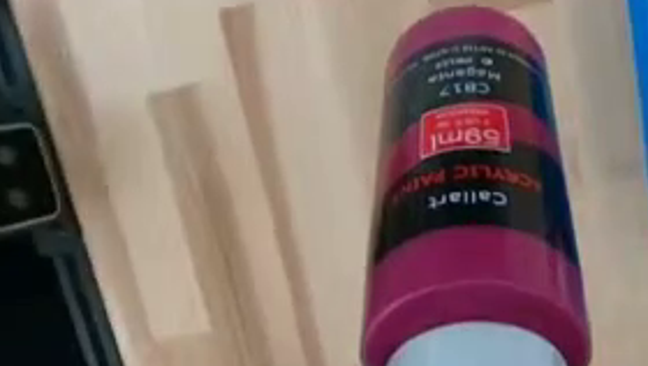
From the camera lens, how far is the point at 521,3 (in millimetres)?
287

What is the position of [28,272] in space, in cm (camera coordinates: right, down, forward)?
(-14.8, 4.6, 39.5)

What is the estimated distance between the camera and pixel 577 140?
28.8cm

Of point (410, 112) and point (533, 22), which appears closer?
point (410, 112)

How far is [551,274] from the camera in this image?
0.10 m

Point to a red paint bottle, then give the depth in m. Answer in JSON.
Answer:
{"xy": [459, 184], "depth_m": 0.113}

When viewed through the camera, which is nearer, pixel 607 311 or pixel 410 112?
pixel 410 112

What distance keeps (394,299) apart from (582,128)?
208 millimetres

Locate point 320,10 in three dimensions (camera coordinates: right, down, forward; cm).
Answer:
(0.0, -6.8, 31.5)

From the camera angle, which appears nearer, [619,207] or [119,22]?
[619,207]

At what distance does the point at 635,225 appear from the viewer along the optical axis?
0.934 feet

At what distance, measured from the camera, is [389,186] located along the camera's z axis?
0.12 metres

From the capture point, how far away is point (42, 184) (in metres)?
0.35

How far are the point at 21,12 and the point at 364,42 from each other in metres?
0.16

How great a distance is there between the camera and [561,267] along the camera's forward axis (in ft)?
0.34

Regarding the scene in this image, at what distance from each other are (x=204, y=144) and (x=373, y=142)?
3.05 inches

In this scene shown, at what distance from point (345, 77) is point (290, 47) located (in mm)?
26

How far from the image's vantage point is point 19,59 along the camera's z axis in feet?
1.21
